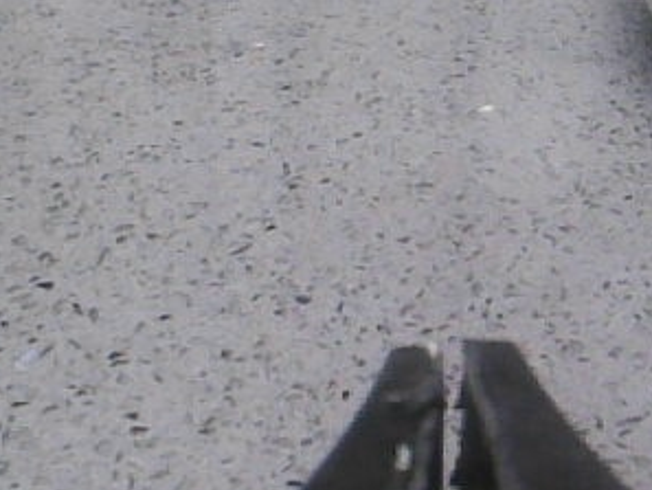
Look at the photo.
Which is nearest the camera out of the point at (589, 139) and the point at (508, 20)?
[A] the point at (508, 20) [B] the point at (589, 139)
B
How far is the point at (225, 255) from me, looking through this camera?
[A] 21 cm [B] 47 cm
A
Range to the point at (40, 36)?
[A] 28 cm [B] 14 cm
A
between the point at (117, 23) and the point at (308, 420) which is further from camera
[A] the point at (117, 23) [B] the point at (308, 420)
A
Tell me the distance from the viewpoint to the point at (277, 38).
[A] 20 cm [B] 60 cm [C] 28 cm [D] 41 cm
C
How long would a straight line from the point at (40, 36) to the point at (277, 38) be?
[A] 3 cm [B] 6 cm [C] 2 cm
B
